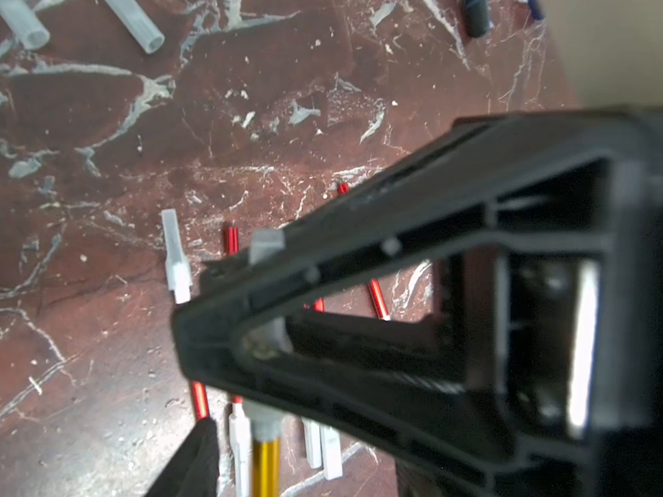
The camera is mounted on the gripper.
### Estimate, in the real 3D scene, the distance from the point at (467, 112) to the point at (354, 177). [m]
0.140 m

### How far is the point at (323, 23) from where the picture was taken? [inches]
9.8 in

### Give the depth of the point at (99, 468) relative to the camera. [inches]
7.0 in

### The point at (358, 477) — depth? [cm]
26.2 cm

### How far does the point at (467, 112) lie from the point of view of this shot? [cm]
32.8 cm

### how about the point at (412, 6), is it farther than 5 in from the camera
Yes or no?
yes

